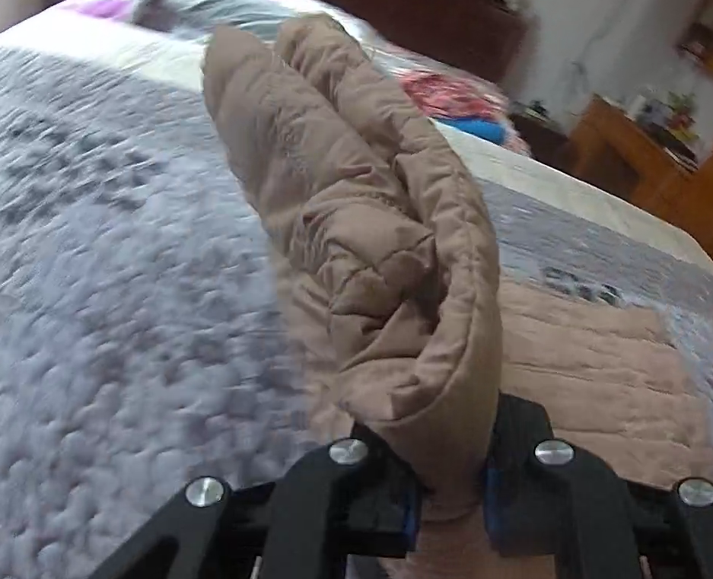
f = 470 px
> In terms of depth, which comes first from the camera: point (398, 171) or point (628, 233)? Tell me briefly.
Weighing point (398, 171) against point (628, 233) for camera distance, the nearer is point (398, 171).
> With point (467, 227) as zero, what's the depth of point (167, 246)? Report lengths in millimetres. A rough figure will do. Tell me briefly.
The depth gap between point (467, 227) and the farther point (167, 246) is 227 millimeters.
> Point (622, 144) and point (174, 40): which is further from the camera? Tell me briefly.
Between point (622, 144) and point (174, 40), the more distant from the lens is point (622, 144).
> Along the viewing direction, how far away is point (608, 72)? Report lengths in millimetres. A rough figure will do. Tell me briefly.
In camera coordinates, point (608, 72) has a depth of 2623 millimeters.
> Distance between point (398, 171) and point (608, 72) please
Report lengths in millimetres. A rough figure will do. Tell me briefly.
The 3D distance between point (398, 171) and point (608, 72) comes to 3359 millimeters.
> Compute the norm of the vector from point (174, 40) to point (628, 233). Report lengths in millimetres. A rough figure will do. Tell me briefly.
The segment joining point (174, 40) and point (628, 233) has a length of 828 millimeters.
